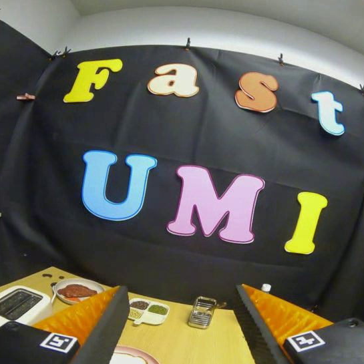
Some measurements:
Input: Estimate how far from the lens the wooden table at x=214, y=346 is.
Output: 45.4 centimeters
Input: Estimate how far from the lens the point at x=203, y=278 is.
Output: 79.2 centimeters
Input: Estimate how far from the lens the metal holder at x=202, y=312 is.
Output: 57.7 centimeters
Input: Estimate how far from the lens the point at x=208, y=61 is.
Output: 89.2 centimeters
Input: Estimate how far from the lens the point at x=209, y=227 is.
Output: 81.0 centimeters
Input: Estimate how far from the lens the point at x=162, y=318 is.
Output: 58.6 centimeters
